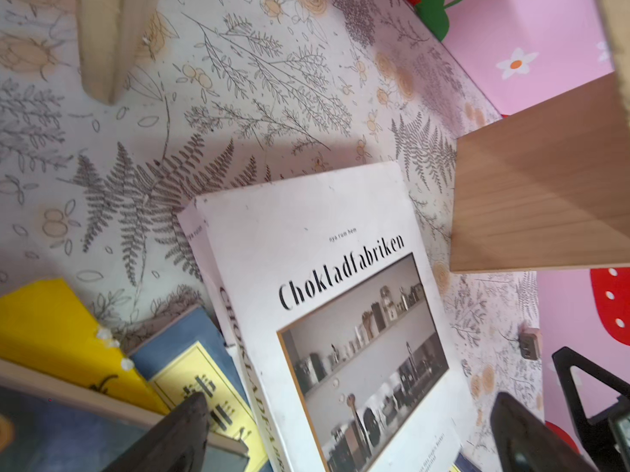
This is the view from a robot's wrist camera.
A puck slides from the yellow book @ column 35, row 329 horizontally toward the left border of the image. Will it go over the image's central vertical line?
=> no
Trimming a strip off just one side edge, which side, right or left, would you crop to cut out the yellow book @ column 35, row 329 but keep the thick white book @ column 310, row 246?
=> left
